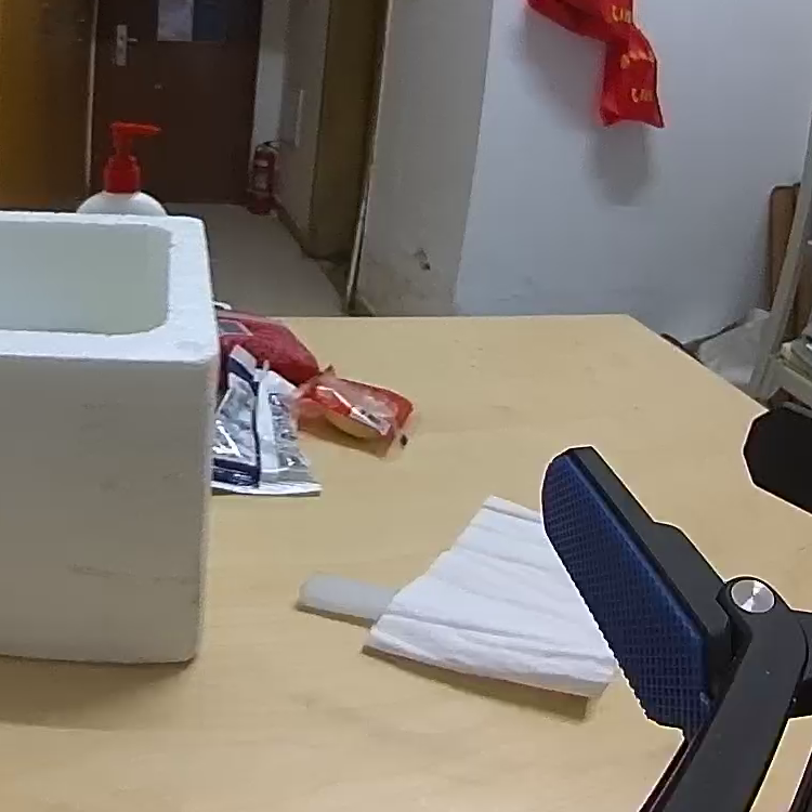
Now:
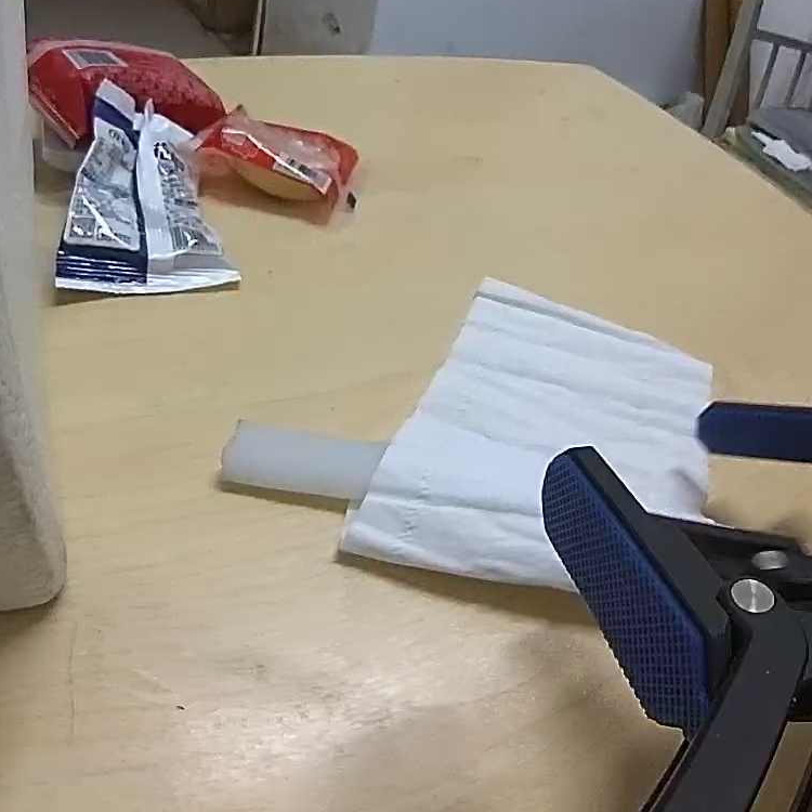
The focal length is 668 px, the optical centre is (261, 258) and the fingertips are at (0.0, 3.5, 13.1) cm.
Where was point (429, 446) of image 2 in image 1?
[429, 593]
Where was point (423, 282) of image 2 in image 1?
[449, 498]
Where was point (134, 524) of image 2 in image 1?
[244, 623]
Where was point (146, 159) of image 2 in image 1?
[263, 404]
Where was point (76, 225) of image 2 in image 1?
[216, 446]
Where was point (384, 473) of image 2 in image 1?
[397, 604]
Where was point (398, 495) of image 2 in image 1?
[403, 616]
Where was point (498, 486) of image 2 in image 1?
[468, 616]
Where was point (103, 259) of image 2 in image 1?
[232, 470]
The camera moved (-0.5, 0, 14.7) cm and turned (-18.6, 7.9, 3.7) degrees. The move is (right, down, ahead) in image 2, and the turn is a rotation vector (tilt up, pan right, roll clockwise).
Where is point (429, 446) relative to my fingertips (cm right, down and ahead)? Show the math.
Same point in image 1: (429, 593)
Lens distortion: too large to triangulate
Depth ≈ 20.0 cm
Right of the camera ≈ 5.3 cm
Down from the camera ≈ 5.9 cm
From the fingertips = (right, down, depth) - fingertips = (5.3, 5.9, 20.0) - (0.0, 3.5, 13.1) = (5.3, 2.4, 6.9) cm
Would closing now pinch that exact spot? no
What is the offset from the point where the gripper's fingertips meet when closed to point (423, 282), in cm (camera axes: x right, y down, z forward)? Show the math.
Same point in image 1: (449, 498)
Lens distortion: too large to triangulate
Depth ≈ 29.4 cm
Right of the camera ≈ 7.3 cm
Down from the camera ≈ 1.1 cm
From the fingertips = (right, down, depth) - fingertips = (7.3, 1.1, 29.4) - (0.0, 3.5, 13.1) = (7.3, -2.4, 16.3) cm
Would closing now pinch that exact spot? no
